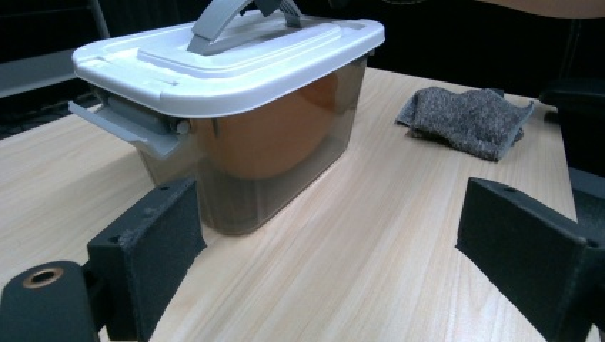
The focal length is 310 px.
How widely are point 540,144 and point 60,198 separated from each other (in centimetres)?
53.9

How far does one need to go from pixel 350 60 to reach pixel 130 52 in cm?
17.1

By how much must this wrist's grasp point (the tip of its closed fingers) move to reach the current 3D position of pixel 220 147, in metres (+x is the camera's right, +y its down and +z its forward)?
(-0.063, -0.023, 0.089)

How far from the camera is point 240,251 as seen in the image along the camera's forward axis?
25.0 centimetres

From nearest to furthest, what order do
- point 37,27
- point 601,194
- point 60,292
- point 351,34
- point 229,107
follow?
point 60,292 < point 229,107 < point 351,34 < point 601,194 < point 37,27

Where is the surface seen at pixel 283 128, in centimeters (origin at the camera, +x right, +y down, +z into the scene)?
(-1.5, -3.2, 23.5)

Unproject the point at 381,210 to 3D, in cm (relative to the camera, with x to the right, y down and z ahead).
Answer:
(7.4, 3.6, 29.0)

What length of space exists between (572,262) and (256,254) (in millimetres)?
213

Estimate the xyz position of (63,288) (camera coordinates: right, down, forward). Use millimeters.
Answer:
(-40, 20, 52)

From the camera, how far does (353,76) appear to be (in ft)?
0.97

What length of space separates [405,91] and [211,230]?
39.3 cm

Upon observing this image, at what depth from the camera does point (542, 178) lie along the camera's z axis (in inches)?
12.95

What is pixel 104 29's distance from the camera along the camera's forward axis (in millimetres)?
1651

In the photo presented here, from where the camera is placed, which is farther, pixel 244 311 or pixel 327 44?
pixel 327 44

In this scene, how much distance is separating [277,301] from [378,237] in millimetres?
101

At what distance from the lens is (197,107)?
17.2cm

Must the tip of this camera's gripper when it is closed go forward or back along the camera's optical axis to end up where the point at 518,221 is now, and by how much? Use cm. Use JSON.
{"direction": "back", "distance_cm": 4.0}

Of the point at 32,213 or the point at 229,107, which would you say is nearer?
the point at 229,107

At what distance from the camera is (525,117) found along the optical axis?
0.37m

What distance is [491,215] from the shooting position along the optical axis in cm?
8.1

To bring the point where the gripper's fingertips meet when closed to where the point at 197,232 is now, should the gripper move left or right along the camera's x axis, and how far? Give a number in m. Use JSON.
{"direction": "left", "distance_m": 0.040}

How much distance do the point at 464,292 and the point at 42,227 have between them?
34.8 centimetres

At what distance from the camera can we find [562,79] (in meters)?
0.43

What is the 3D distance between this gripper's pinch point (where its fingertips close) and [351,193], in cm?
20.0

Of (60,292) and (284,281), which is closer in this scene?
(60,292)

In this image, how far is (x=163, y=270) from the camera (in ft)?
0.23

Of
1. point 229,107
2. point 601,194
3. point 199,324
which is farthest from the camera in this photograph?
point 601,194
